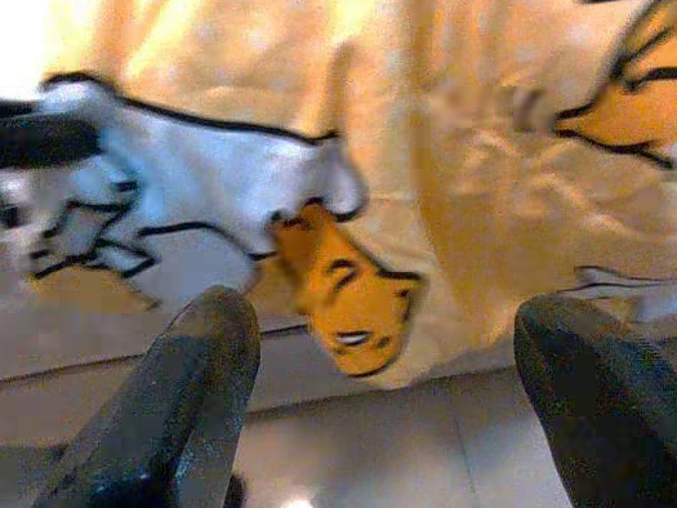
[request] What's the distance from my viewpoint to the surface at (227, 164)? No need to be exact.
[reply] I'd estimate 12 inches.
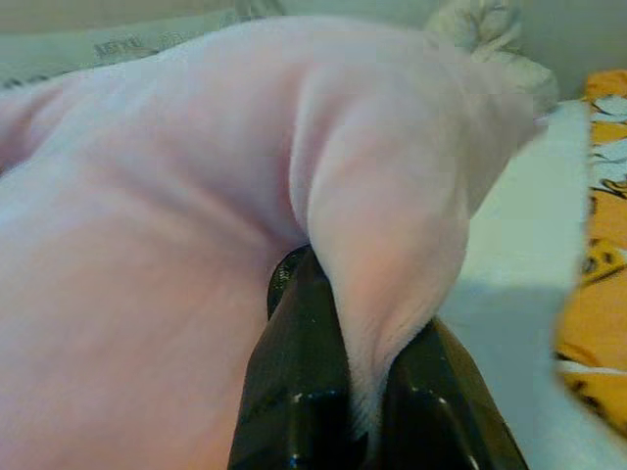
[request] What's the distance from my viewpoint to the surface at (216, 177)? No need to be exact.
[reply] I'd estimate 4 inches.
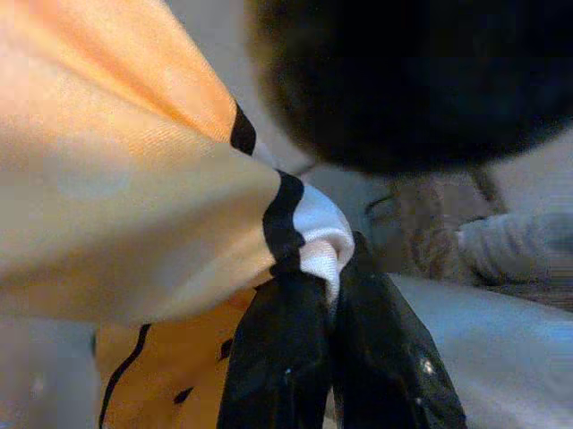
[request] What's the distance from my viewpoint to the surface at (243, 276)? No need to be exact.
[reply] I'd estimate 3 inches.
